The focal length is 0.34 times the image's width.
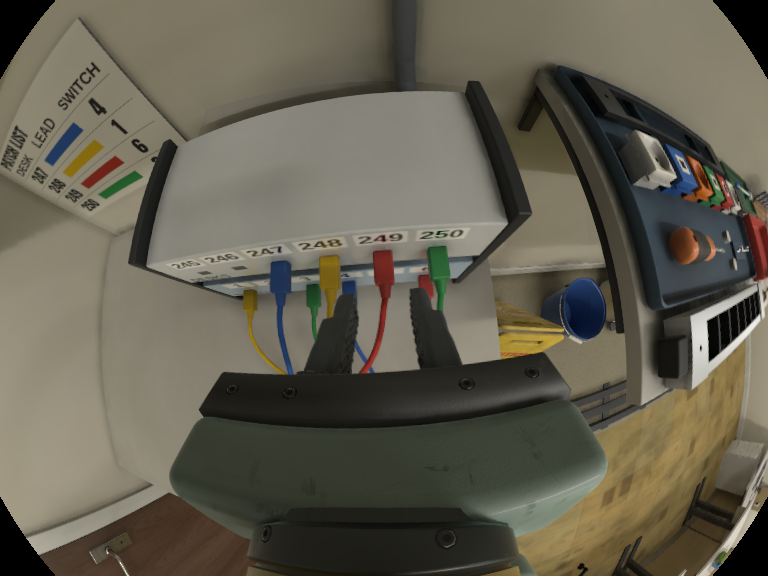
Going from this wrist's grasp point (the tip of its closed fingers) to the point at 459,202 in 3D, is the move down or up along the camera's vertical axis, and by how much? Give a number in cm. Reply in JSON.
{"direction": "up", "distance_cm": 6.7}

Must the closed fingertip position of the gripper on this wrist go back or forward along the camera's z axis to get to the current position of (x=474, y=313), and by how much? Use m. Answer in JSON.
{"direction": "forward", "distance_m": 0.178}

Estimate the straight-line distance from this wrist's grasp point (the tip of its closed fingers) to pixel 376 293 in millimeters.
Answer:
189

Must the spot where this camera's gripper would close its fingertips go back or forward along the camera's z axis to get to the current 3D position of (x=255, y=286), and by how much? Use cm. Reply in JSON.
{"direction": "forward", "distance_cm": 11.5}

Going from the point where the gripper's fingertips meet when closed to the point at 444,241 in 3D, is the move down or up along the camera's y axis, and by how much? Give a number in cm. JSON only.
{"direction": "up", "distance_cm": 4.5}

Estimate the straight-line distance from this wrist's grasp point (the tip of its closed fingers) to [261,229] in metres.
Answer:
0.099

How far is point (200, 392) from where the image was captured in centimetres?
33.3

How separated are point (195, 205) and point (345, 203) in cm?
13.5

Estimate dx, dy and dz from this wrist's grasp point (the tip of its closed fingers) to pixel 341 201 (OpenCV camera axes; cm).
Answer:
(-2.8, -6.8, 0.3)

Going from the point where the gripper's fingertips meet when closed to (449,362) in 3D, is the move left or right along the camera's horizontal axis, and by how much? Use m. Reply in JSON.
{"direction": "right", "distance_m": 0.025}

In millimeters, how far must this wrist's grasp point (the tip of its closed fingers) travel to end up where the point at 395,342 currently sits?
186

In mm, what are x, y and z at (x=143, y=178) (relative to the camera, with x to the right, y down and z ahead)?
(-414, -188, 290)

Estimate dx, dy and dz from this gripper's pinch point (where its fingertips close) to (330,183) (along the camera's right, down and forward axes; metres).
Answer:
(-0.037, -0.083, 0.007)

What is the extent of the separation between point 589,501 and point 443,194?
208.7 cm

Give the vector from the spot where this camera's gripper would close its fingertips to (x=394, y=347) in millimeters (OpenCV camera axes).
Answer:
(14, 67, 174)

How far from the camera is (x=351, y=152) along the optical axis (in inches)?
6.89

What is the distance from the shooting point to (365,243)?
182 millimetres

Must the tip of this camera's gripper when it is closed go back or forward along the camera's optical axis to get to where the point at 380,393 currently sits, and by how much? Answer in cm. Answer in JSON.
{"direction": "back", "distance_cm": 9.6}

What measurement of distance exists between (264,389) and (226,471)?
0.098 ft

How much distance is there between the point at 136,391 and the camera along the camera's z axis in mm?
335
